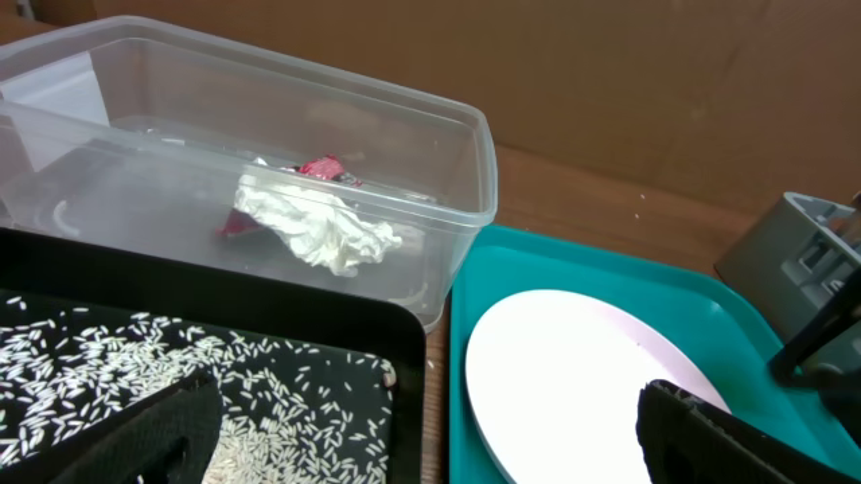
> how far is the white tissue in front of gripper along the direction its pointing
The white tissue is 17.4 cm ahead.
> In the approach direction, what's the distance between the fingertips and the black tray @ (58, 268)?
14.4 cm from the fingertips.
> How far to the left or right of where the gripper is pointing is the black tray?
Roughly 21.3 cm left for the black tray.
> Is the closest approach of the TCP's axis to the white tissue within 3 cm? (Y/N)
N.
